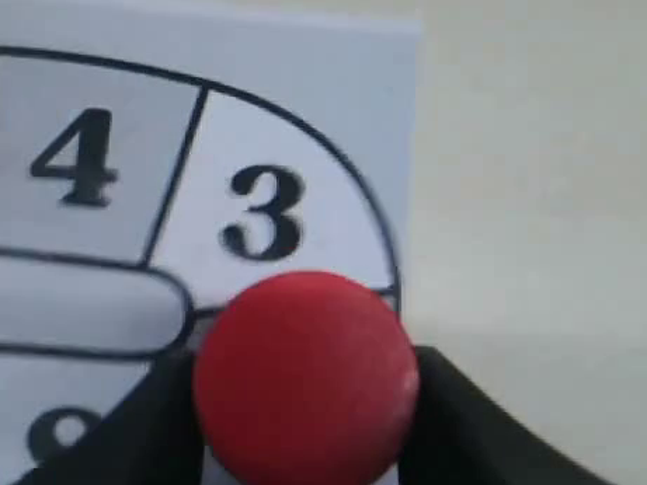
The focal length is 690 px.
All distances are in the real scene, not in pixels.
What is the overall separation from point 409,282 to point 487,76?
0.181 ft

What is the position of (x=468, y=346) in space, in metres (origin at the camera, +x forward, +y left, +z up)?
(0.161, -0.033, -0.024)

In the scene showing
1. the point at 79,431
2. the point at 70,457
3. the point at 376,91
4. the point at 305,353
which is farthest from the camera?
the point at 376,91

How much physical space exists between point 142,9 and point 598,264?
0.124m

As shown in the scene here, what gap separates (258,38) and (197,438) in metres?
0.099

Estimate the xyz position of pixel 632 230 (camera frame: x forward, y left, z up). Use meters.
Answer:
(0.171, -0.073, 0.003)

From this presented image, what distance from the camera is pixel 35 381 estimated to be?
5.80 inches

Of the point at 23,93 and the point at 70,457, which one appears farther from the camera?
the point at 23,93

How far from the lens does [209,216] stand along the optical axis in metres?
0.157

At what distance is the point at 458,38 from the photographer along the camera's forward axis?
17.4 cm

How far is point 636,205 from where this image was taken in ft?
0.564

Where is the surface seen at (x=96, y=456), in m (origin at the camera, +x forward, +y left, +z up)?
(0.078, 0.026, -0.025)

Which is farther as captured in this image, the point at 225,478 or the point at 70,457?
the point at 225,478

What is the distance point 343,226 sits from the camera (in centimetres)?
16.1

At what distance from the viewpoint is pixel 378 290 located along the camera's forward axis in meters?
0.159

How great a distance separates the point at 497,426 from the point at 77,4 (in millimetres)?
135

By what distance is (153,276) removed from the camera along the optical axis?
0.154 metres

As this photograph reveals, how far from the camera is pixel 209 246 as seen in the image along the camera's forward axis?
0.156 m

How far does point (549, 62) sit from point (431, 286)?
0.064 meters

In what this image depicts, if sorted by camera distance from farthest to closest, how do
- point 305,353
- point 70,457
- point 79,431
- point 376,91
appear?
point 376,91 > point 79,431 > point 305,353 > point 70,457

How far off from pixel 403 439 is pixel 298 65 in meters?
0.097

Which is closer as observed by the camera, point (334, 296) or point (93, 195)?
point (334, 296)

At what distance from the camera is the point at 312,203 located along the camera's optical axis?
0.161 meters
